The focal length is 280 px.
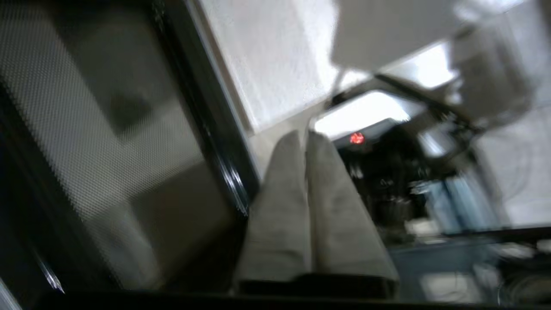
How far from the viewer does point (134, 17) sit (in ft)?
1.013

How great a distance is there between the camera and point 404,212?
891 millimetres

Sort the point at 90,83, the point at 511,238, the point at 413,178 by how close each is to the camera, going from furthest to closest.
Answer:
1. the point at 413,178
2. the point at 511,238
3. the point at 90,83

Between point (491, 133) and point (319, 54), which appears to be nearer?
point (319, 54)

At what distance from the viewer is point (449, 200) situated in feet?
2.665

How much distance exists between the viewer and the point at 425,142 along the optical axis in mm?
814

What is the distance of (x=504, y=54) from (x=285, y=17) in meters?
0.887

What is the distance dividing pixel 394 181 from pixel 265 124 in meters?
0.672

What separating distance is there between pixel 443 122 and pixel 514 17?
0.361m

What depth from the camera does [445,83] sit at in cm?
93.5

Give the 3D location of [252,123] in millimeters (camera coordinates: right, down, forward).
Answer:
(-30, -42, 370)

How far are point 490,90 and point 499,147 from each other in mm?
202

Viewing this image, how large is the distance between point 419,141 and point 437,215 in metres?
0.239

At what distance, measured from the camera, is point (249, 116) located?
36.7 cm

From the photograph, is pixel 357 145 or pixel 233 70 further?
pixel 357 145

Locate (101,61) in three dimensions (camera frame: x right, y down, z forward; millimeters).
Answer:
(-173, -93, 276)

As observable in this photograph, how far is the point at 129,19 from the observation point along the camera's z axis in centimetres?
30.5

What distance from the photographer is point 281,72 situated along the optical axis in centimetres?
32.1

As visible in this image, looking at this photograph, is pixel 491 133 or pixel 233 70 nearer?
pixel 233 70

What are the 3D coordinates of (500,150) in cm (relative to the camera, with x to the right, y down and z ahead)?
(76.7, -1.8, 93.6)

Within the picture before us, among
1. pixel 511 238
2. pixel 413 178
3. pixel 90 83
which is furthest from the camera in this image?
pixel 413 178

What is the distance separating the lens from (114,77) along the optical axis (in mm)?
284

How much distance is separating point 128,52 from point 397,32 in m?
0.273
